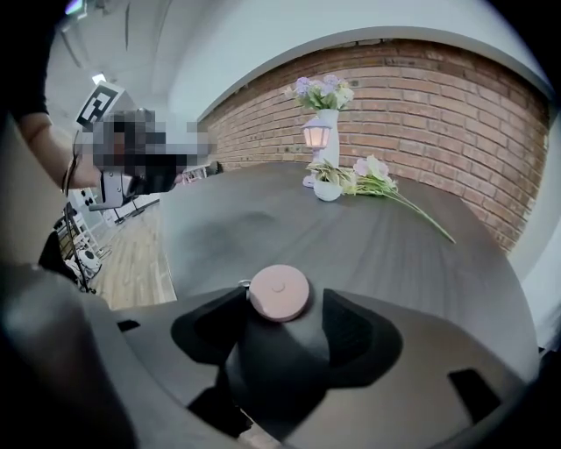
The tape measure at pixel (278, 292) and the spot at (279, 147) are one thousand nine millimetres apart.
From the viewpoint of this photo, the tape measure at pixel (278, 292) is ninety-two millimetres away.
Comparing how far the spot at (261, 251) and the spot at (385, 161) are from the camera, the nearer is the spot at (261, 251).
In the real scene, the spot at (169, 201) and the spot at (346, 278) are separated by five hundred seventy-two millimetres, point to point.
